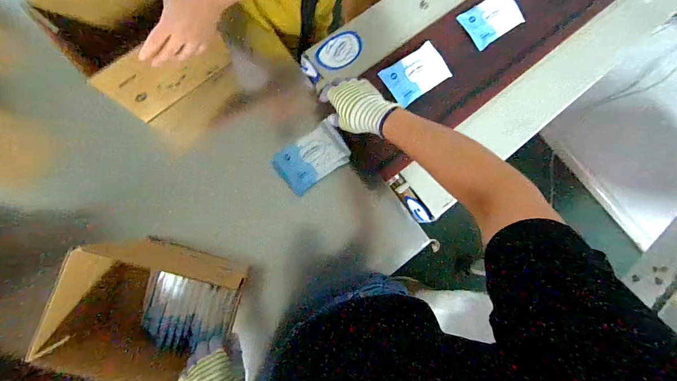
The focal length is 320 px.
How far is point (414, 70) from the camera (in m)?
0.63
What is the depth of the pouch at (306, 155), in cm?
64.9
